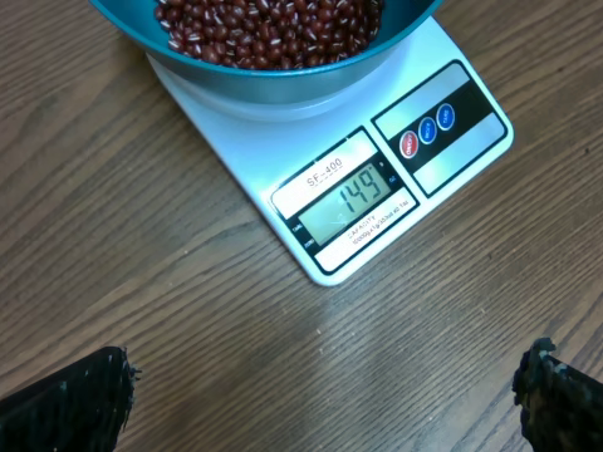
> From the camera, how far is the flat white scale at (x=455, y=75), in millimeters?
It's roughly 235 mm from the lens.
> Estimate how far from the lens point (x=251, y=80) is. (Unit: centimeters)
The depth is 15.2 cm.
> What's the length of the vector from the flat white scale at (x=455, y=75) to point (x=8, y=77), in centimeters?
The distance is about 26.3 cm.
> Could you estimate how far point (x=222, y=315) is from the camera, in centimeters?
Estimated at 23.1 cm.
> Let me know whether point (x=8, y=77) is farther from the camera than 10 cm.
yes
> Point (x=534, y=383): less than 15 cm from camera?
yes
